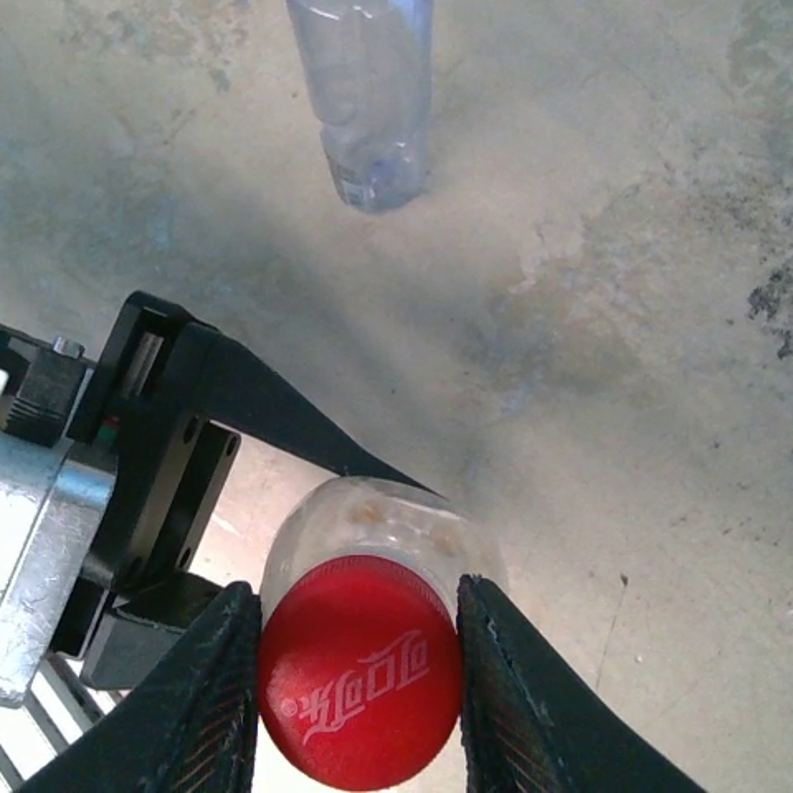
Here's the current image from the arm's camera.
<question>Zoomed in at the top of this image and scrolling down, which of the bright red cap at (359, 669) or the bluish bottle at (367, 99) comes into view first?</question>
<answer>The bluish bottle</answer>
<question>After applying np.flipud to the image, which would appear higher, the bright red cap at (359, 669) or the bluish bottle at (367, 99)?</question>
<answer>The bright red cap</answer>
